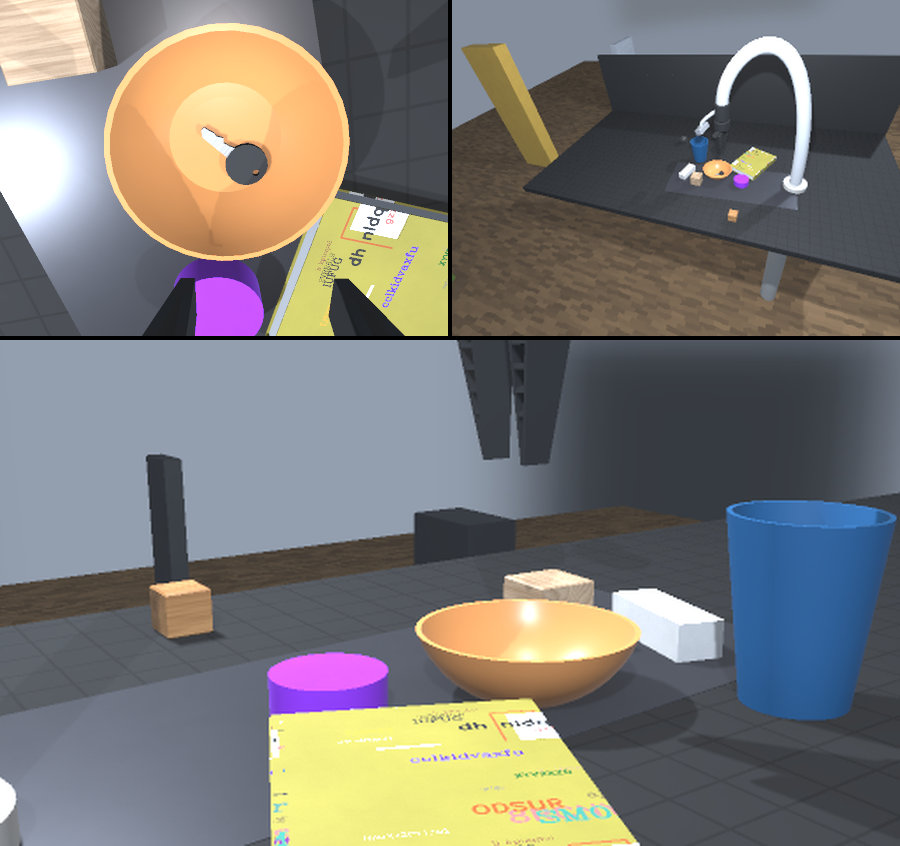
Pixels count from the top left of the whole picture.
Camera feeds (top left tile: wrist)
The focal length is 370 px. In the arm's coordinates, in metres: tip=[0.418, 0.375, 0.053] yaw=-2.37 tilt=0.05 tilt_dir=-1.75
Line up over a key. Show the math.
Key: pixel (239, 159)
Where the gripper would land: (237, 163)
Error right in the image ≈ 0.001 m
Error up in the image ≈ 0.002 m
Image right, in the arm's axes = (cos(yaw), sin(yaw)) = (cos(-2.37), sin(-2.37)) = (-0.717, -0.697)
Image up, in the arm's axes = (-sin(yaw), cos(yaw)) = (0.697, -0.717)
Move = error right * image right + error up * image up = 0.001 * (-0.717, -0.697) + 0.002 * (0.697, -0.717) = (0.001, -0.002) m
New position = tip + move = (0.418, 0.375) + (0.001, -0.002) = (0.419, 0.373) m
Distance to move = sqrt(0.001^2 + (-0.002)^2) = 0.002 m
Lined up before moving (within 0.02 m)? 0.002 < 0.02, so yes
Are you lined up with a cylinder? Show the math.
Cylinder: pixel (224, 303)
Where the gripper would land: (237, 163)
Error right in the image ≈ -0.009 m
Error up in the image ≈ -0.089 m
Image right, in the arm's axes = (cos(yaw), sin(yaw)) = (cos(-2.37), sin(-2.37)) = (-0.717, -0.697)
Image up, in the arm's axes = (-sin(yaw), cos(yaw)) = (0.697, -0.717)
Move = error right * image right + error up * image up = -0.009 * (-0.717, -0.697) + (-0.089) * (0.697, -0.717) = (-0.056, 0.070) m
New position = tip + move = (0.418, 0.375) + (-0.056, 0.070) = (0.362, 0.445) m
Distance to move = sqrt((-0.056)^2 + 0.070^2) = 0.090 m
Lined up (within 0.02 m)? 0.090 >= 0.02, so no
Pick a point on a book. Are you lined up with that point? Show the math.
Book: pixel (419, 285)
Where the gripper would land: (237, 163)
Error right in the image ≈ 0.121 m
Error up in the image ≈ -0.082 m
Image right, in the arm's axes = (cos(yaw), sin(yaw)) = (cos(-2.37), sin(-2.37)) = (-0.717, -0.697)
Image up, in the arm's axes = (-sin(yaw), cos(yaw)) = (0.697, -0.717)
Move = error right * image right + error up * image up = 0.121 * (-0.717, -0.697) + (-0.082) * (0.697, -0.717) = (-0.144, -0.026) m
New position = tip + move = (0.418, 0.375) + (-0.144, -0.026) = (0.274, 0.349) m
Distance to move = sqrt((-0.144)^2 + (-0.026)^2) = 0.146 m
Lined up (within 0.02 m)? 0.146 >= 0.02, so no
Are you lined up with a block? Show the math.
Block: pixel (46, 24)
Where the gripper would land: (237, 163)
Error right in the image ≈ -0.084 m
Error up in the image ≈ 0.073 m
Image right, in the arm's axes = (cos(yaw), sin(yaw)) = (cos(-2.37), sin(-2.37)) = (-0.717, -0.697)
Image up, in the arm's axes = (-sin(yaw), cos(yaw)) = (0.697, -0.717)
Move = error right * image right + error up * image up = -0.084 * (-0.717, -0.697) + 0.073 * (0.697, -0.717) = (0.111, 0.006) m
New position = tip + move = (0.418, 0.375) + (0.111, 0.006) = (0.529, 0.381) m
Distance to move = sqrt(0.111^2 + 0.006^2) = 0.111 m
Lined up (within 0.02 m)? 0.111 >= 0.02, so no
